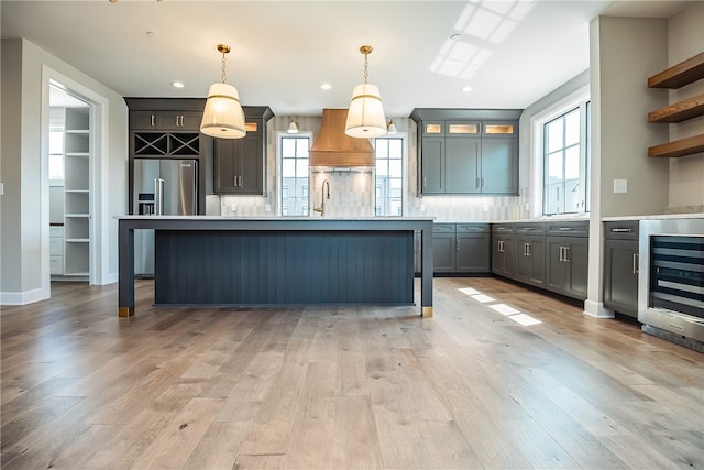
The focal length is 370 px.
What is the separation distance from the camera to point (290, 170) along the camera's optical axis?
21.1 ft

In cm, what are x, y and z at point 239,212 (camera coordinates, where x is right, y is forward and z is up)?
(-192, 638, 37)

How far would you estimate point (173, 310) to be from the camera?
11.3 feet

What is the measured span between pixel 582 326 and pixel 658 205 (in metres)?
1.33

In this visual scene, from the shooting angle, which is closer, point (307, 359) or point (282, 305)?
point (307, 359)

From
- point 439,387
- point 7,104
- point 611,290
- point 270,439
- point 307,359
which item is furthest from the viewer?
point 7,104

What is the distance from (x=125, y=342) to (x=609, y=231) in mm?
3790

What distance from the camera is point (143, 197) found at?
18.5ft

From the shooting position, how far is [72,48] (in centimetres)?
402

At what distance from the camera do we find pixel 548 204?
5492mm

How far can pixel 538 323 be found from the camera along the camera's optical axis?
10.0ft

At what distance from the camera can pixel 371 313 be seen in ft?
11.1

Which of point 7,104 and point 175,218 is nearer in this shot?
point 175,218

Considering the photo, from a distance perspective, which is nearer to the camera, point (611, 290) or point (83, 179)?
point (611, 290)

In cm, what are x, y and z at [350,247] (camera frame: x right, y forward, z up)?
(-2, 364, -12)

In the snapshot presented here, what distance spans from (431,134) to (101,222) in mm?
5039

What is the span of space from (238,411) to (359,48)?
12.0 feet

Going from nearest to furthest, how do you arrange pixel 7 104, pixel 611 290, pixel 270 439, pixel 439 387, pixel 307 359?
pixel 270 439, pixel 439 387, pixel 307 359, pixel 611 290, pixel 7 104

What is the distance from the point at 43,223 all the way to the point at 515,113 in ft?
21.6

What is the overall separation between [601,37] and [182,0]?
3594 millimetres

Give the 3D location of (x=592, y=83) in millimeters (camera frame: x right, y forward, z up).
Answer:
(2164, 3371, 1366)

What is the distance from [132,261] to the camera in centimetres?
333

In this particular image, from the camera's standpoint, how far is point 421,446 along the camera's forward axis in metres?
1.28
